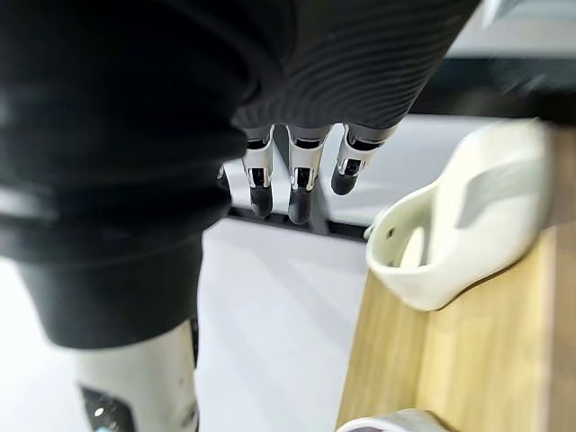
> For this image, is the surface at x=518, y=394 less than 0.3 m away from the camera?
yep
> For this image, is the surface at x=481, y=232 less than 0.09 m away from the camera?
nope
> For this image, is the surface at x=373, y=312 less than 0.6 m away from the camera?
yep
> For this image, is the surface at x=531, y=366 less than 0.07 m away from the camera?
nope
> For this image, is the surface at x=387, y=309 less than 0.5 m away from the camera?
yep
